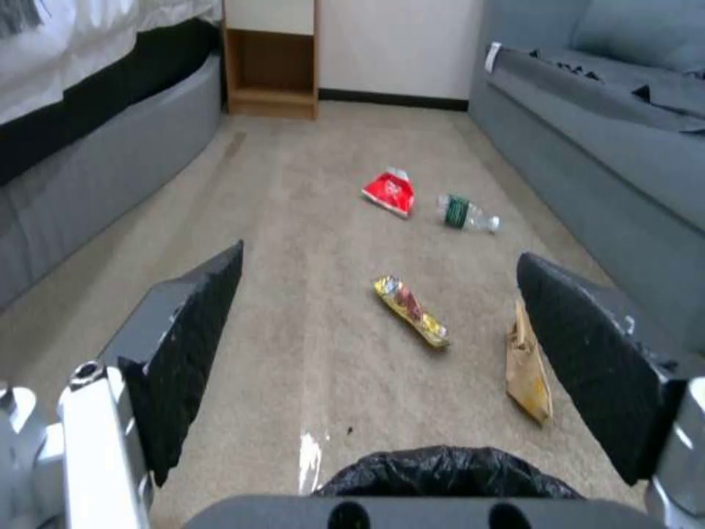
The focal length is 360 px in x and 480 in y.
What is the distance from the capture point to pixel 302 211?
1.016 meters

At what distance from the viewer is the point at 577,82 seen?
1.018 m

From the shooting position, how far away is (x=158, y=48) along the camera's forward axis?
103.3 cm

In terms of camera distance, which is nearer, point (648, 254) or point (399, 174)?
point (648, 254)

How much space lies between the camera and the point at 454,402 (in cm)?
59.1

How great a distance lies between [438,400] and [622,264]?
0.591m

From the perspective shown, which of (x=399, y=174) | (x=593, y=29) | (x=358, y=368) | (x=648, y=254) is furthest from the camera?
(x=593, y=29)

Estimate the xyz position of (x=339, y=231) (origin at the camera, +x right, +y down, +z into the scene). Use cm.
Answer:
(-3.8, -6.4, 95.2)

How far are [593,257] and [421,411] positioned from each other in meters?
0.673

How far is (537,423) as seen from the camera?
22.56 inches

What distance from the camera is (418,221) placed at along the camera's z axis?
1.026 meters

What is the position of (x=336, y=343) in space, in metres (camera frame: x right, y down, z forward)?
(-0.032, 0.110, 0.665)

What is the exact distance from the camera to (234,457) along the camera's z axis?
0.498 meters

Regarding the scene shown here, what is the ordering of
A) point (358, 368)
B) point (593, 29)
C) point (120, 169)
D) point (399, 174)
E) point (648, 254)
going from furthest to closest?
point (593, 29), point (399, 174), point (120, 169), point (648, 254), point (358, 368)

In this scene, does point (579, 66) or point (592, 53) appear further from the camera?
point (592, 53)

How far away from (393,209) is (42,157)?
2.604ft

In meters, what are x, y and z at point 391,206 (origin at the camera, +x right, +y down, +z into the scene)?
(0.109, -0.124, 1.038)

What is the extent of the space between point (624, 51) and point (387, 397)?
1469 mm

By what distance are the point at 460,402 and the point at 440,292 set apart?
0.789ft

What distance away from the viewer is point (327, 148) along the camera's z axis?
54.76 inches

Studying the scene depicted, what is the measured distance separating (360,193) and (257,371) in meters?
0.629

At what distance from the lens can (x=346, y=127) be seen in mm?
1591

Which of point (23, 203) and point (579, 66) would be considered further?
point (579, 66)
